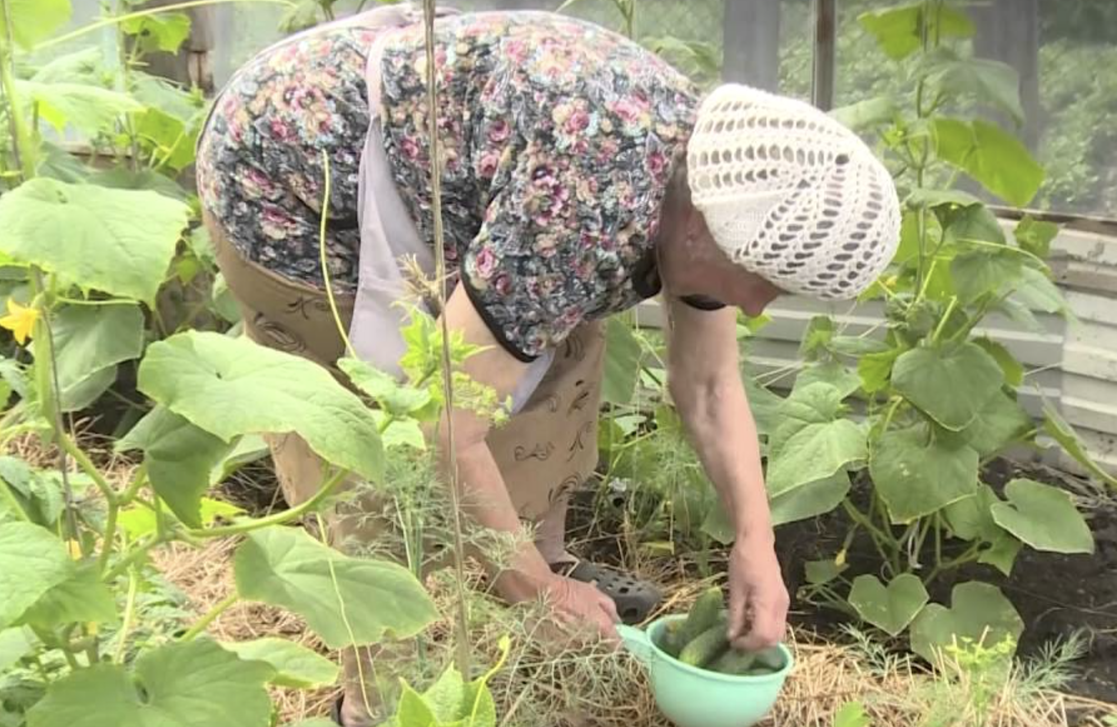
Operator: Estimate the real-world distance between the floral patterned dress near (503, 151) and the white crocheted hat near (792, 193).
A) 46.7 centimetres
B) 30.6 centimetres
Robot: B
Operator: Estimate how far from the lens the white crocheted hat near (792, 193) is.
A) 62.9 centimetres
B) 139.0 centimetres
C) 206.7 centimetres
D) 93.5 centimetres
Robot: C
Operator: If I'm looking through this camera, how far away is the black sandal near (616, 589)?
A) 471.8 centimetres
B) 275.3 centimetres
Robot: B
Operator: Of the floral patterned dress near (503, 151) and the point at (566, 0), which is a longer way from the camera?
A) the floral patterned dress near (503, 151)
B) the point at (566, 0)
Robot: B
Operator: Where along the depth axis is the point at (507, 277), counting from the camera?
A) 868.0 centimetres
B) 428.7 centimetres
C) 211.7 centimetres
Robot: C
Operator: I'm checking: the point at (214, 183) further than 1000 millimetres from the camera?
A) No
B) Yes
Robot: B
